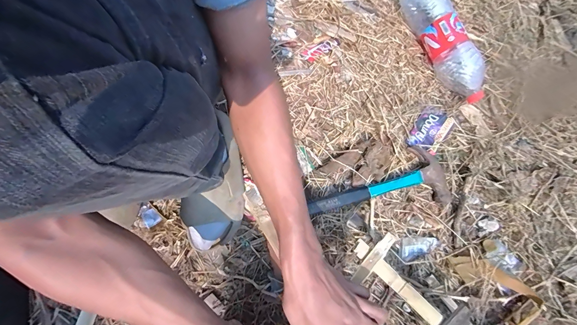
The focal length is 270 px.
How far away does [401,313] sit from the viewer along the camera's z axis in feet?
1.539

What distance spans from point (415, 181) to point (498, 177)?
19.2 cm

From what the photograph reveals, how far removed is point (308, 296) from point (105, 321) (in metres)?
0.415

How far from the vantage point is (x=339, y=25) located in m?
0.599

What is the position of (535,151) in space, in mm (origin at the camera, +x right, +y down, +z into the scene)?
(533, -24, 571)

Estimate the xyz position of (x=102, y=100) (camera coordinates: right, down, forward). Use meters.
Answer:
(-0.071, -0.024, 0.101)

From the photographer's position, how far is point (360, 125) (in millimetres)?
556

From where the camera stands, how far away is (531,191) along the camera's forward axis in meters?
0.542

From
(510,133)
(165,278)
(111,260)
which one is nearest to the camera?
(111,260)

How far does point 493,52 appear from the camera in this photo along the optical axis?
2.086 feet

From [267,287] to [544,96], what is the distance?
0.731 m

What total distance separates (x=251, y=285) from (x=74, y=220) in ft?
1.050

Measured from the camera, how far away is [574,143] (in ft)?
1.880

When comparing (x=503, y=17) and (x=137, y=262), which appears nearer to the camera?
(x=137, y=262)

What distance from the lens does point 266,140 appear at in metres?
0.306

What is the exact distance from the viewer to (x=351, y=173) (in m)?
0.542

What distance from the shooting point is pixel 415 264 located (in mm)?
500

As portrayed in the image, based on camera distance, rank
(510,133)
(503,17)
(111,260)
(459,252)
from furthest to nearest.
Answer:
1. (503,17)
2. (510,133)
3. (459,252)
4. (111,260)

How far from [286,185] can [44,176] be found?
23.4 cm

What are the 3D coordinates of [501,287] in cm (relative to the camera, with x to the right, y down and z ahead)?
(38.9, 22.8, 48.5)

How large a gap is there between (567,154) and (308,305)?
0.660 metres

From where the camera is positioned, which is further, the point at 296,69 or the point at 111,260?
the point at 296,69

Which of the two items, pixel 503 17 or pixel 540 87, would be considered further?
pixel 503 17
